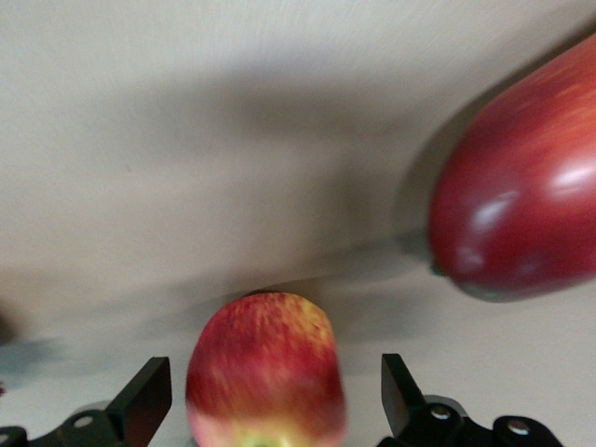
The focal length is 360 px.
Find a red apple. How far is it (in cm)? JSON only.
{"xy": [264, 379], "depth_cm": 12.8}
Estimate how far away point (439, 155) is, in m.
0.146
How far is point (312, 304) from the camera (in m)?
0.171
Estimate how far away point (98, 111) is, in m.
0.138
